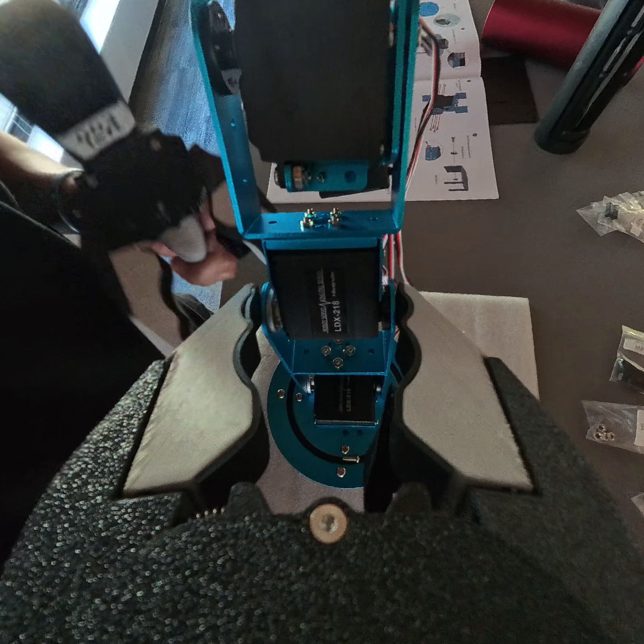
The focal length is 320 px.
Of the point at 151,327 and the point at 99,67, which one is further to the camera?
the point at 151,327

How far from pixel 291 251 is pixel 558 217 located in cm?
38.4

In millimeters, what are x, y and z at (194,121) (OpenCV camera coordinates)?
(-820, -1301, 2091)

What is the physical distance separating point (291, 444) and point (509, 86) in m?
0.538

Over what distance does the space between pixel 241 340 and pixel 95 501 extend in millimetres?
49

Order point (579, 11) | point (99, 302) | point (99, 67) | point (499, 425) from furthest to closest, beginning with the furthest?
1. point (579, 11)
2. point (99, 302)
3. point (99, 67)
4. point (499, 425)

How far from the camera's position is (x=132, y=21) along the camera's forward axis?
2203mm

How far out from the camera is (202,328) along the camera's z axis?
0.105m

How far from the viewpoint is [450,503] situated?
0.065m

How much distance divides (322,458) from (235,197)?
19.0cm

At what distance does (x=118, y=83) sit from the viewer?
2055 millimetres

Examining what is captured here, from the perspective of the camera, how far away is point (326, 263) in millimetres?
113

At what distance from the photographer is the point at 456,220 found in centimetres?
37.3

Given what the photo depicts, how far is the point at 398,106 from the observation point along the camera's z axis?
8.4 cm

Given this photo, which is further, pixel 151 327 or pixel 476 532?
pixel 151 327

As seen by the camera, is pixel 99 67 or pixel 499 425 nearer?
pixel 499 425

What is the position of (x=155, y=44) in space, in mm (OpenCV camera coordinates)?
(-1245, -2088, 2427)

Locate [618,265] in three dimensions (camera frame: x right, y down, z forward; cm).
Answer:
(31.4, -6.1, 32.9)

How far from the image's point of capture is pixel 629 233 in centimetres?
33.3

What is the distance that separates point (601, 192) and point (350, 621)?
49.1cm

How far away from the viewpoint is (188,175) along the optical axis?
0.202 m

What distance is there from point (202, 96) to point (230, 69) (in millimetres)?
2647

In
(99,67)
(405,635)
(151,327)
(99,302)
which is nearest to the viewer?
(405,635)
